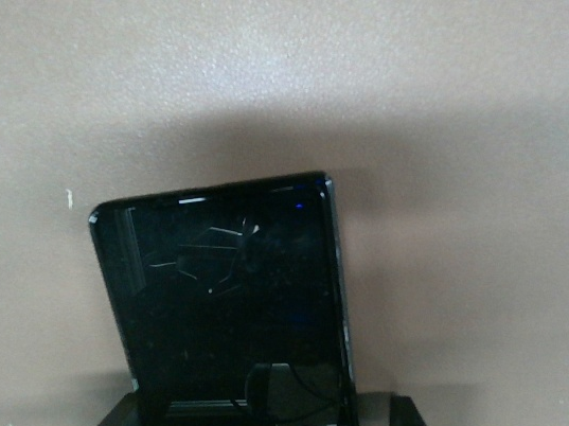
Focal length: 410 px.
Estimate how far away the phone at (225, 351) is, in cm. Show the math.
Real size ≈ 6.8 cm
Edges: (129, 362), (349, 338)
Size in the image = √((349 − 129)² + (362 − 338)²) = 221 px
Distance = focal length × real size / size in the image = 410 × 6.8 / 221 = 12.6 cm
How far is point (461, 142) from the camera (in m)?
0.12
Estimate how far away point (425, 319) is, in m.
0.14
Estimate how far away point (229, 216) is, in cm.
11.1
